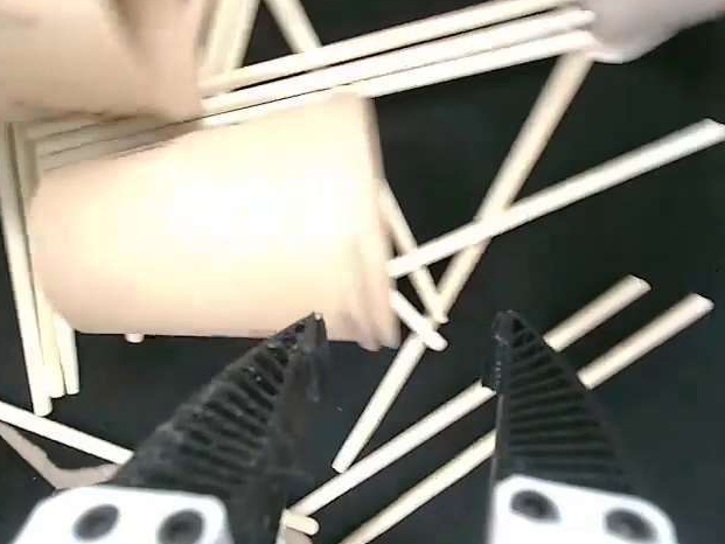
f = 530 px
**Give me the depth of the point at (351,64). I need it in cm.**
18.8 cm, roughly.

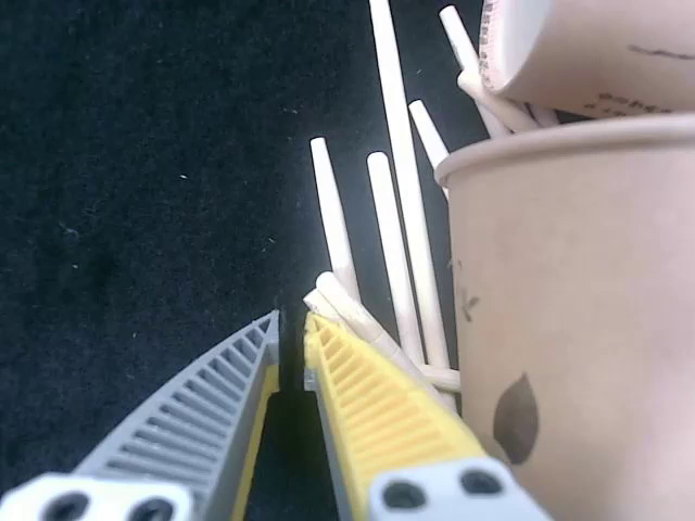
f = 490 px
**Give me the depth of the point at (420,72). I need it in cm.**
14.0 cm, roughly.

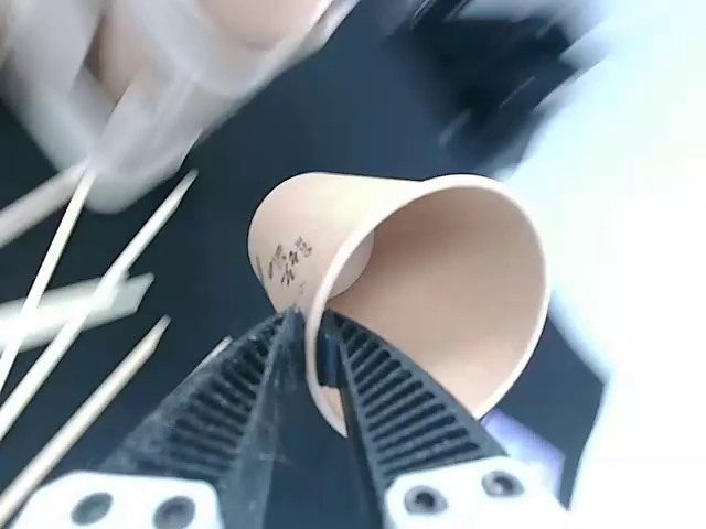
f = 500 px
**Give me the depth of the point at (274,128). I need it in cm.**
37.2 cm, roughly.

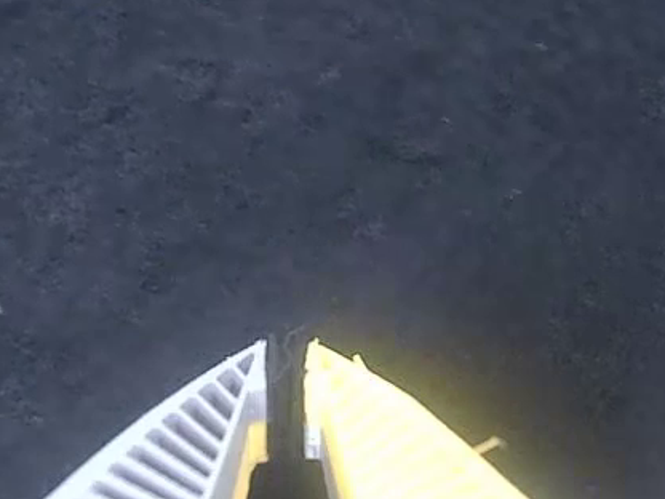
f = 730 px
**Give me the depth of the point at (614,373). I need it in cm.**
17.1 cm, roughly.

